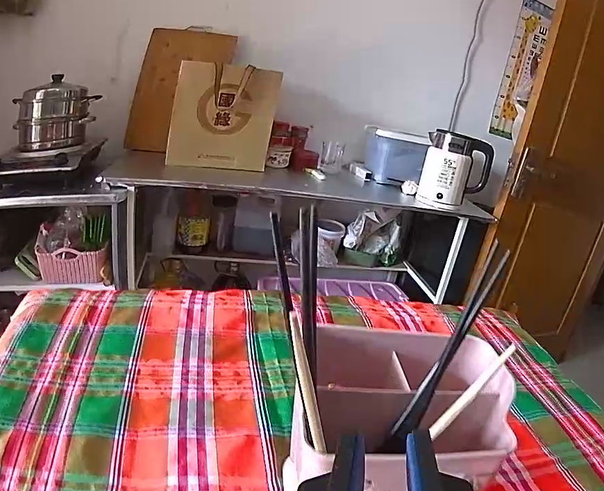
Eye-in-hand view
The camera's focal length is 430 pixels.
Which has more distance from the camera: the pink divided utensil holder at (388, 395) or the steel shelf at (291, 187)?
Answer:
The steel shelf.
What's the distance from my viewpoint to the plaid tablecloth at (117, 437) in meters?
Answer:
Roughly 0.33 m.
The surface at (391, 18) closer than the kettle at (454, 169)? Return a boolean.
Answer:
False
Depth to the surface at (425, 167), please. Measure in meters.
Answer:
Roughly 1.28 m.
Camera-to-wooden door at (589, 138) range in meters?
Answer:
Roughly 1.29 m.
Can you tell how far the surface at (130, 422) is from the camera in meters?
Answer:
Roughly 0.35 m.
